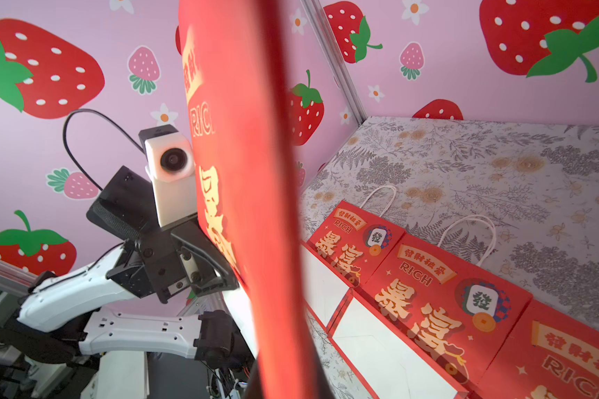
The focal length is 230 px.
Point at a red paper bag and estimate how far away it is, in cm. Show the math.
Pixel: (457, 308)
Edges: (414, 341), (464, 260)
Apparent span = √((464 - 414)² + (341 - 260)²) = 95 px
True span ≈ 15.9 cm
Depth = focal length × true span / apparent span = 230 × 15.9 / 95 = 38.5 cm
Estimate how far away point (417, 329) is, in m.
0.400
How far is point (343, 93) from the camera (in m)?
0.852
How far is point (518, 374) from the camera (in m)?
0.309
